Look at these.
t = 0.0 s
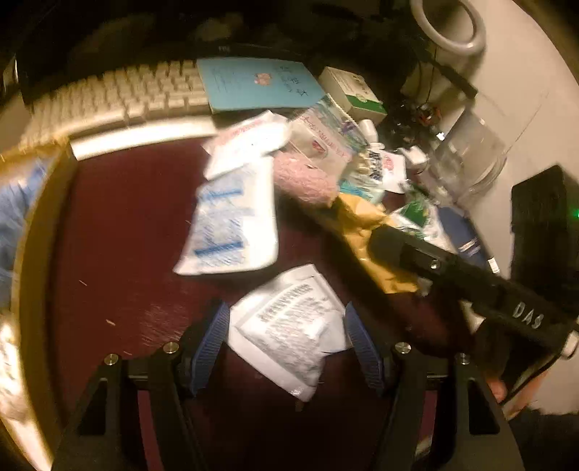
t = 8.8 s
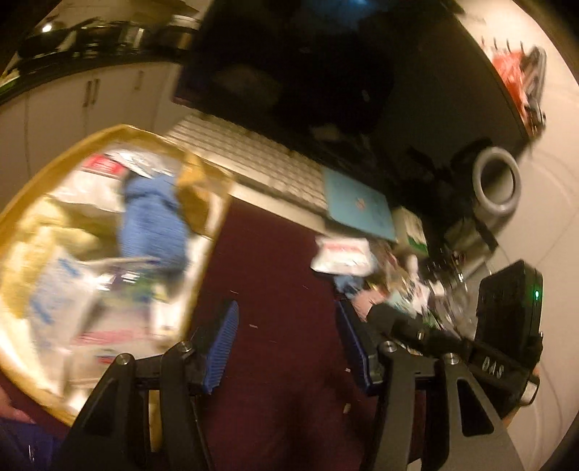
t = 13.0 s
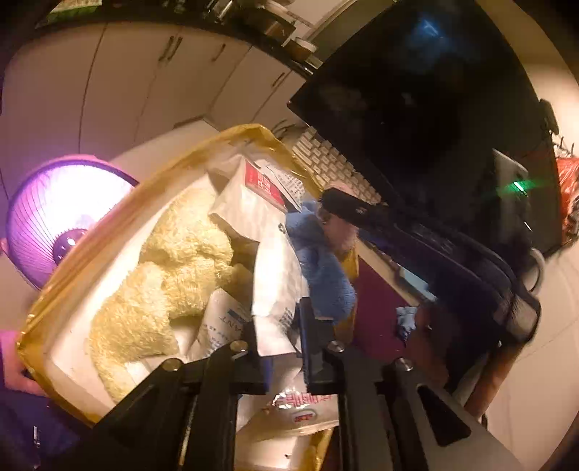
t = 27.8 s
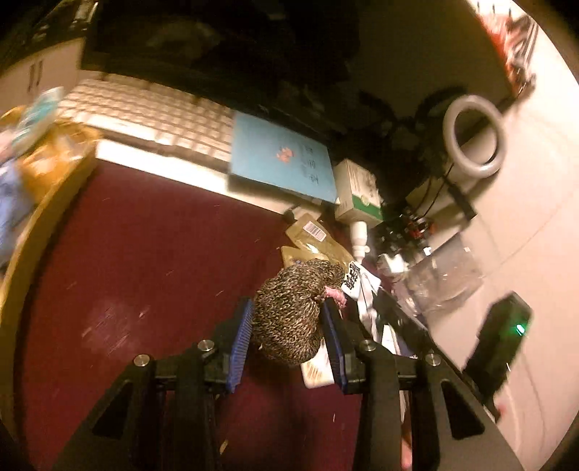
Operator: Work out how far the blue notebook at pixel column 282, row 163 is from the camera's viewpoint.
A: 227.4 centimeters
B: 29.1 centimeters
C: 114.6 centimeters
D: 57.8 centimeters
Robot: B: 29.1 centimeters
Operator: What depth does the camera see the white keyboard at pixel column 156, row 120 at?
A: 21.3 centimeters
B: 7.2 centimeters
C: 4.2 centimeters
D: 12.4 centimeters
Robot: A: 21.3 centimeters
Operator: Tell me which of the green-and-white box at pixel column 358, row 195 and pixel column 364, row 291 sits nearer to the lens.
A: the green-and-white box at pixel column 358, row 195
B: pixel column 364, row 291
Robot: B: pixel column 364, row 291
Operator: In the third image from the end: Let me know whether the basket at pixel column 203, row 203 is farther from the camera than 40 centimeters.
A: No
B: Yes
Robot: A: No
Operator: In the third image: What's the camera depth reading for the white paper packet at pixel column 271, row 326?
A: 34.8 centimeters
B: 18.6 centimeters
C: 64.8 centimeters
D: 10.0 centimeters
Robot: D: 10.0 centimeters
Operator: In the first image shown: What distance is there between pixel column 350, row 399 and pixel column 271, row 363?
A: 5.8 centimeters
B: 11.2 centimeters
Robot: A: 5.8 centimeters
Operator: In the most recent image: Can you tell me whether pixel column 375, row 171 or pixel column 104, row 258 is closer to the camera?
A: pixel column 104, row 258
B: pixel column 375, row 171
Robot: A: pixel column 104, row 258
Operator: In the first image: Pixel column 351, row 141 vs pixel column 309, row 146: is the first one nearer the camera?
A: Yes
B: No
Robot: B: No
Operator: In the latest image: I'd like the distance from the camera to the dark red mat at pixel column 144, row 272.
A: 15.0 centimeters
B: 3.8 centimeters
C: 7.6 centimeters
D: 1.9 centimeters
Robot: A: 15.0 centimeters
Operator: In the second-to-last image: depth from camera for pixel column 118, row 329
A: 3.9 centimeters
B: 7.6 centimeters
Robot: B: 7.6 centimeters
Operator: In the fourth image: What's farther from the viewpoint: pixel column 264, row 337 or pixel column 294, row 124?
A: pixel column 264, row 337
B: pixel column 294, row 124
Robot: B: pixel column 294, row 124
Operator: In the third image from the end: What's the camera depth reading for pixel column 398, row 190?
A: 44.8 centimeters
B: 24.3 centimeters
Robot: A: 44.8 centimeters
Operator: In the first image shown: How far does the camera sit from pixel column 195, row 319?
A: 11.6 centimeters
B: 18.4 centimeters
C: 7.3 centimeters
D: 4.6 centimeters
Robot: A: 11.6 centimeters
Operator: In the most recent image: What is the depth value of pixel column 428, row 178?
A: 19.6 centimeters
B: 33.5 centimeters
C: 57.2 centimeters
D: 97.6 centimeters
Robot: B: 33.5 centimeters
